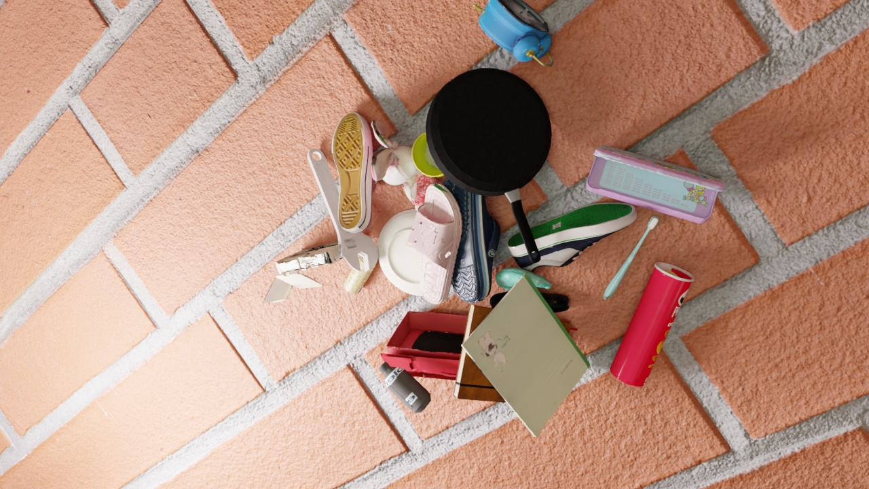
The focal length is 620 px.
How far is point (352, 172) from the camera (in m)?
1.181
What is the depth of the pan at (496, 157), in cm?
108.4
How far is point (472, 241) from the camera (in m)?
1.130
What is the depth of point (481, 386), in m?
1.124
